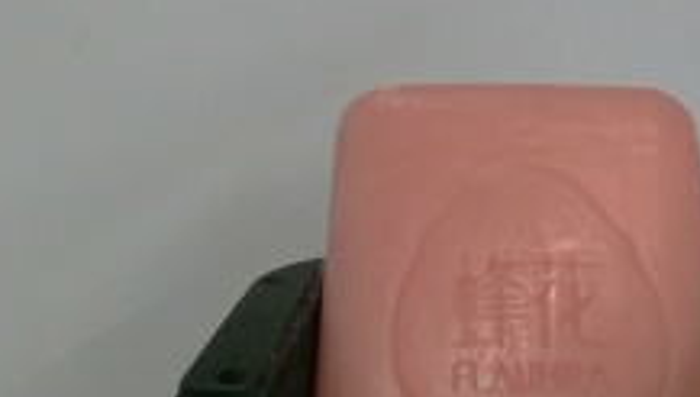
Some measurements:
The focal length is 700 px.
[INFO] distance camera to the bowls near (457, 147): no bowls in view
[INFO] the point at (395, 327) ↔ the point at (617, 356) distance: 2.3 centimetres
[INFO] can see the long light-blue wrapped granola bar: no
[INFO] nearer the camera, the point at (24, 153) or the pink soap bar near (530, 369): the pink soap bar near (530, 369)
